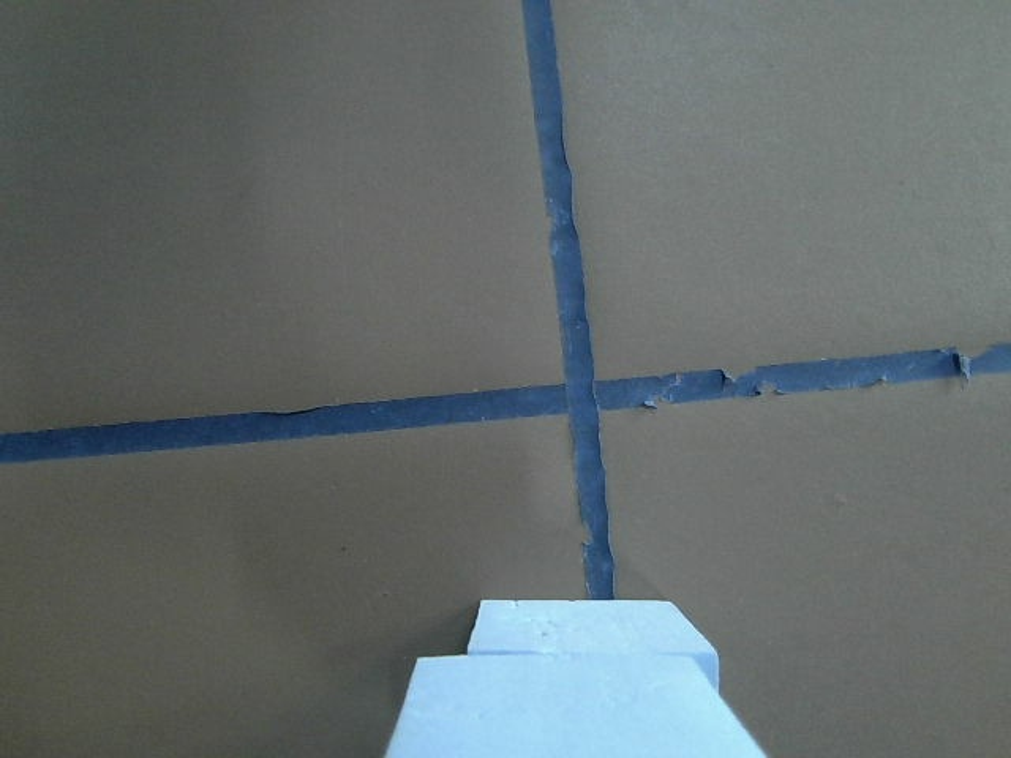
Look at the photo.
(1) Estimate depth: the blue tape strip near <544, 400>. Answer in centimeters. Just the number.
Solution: 24.4
